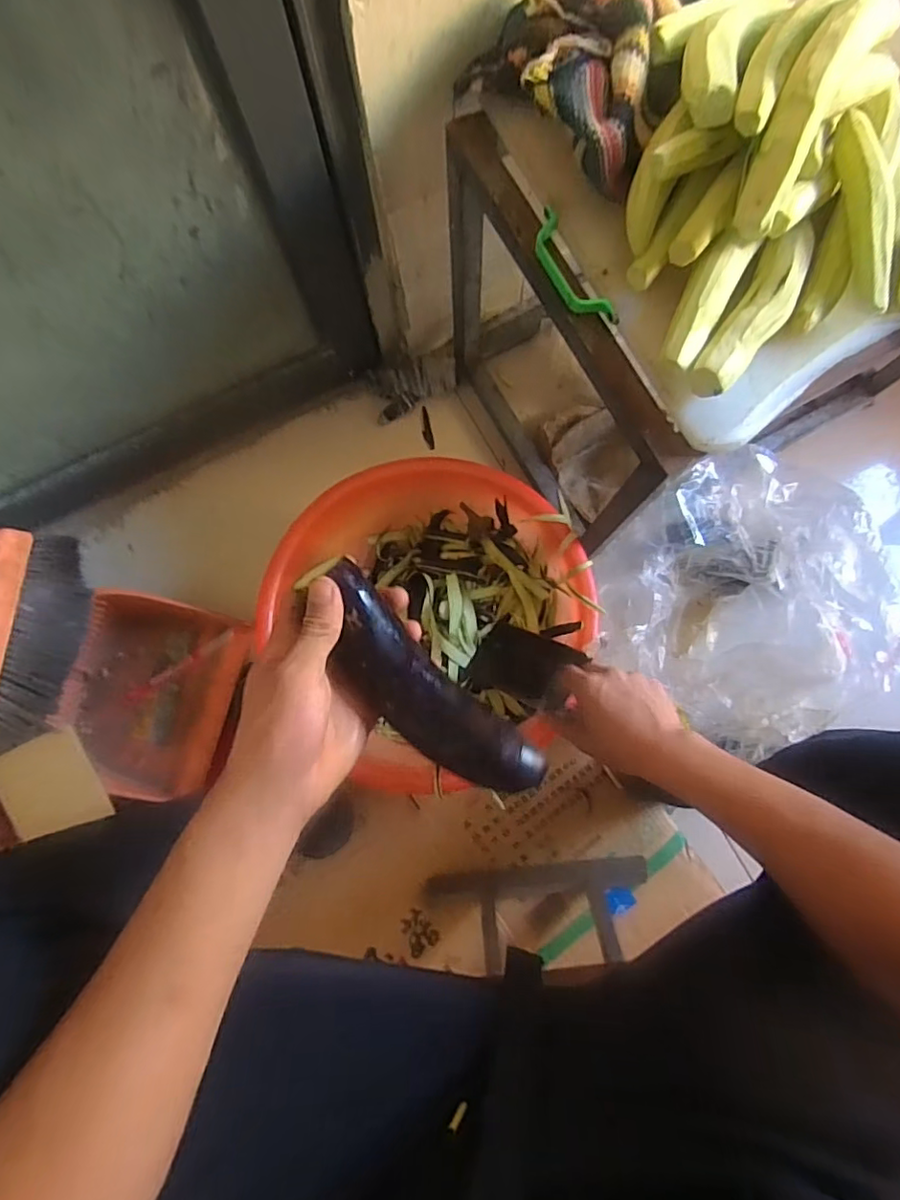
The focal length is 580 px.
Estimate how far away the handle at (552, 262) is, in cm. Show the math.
Edge pixels: (544, 209), (615, 324)
True size ≈ 12.3 cm
Apparent size = √((615 - 544)² + (324 - 209)²) = 135 px
Distance = focal length × true size / apparent size = 580 × 12.3 / 135 = 52.8 cm
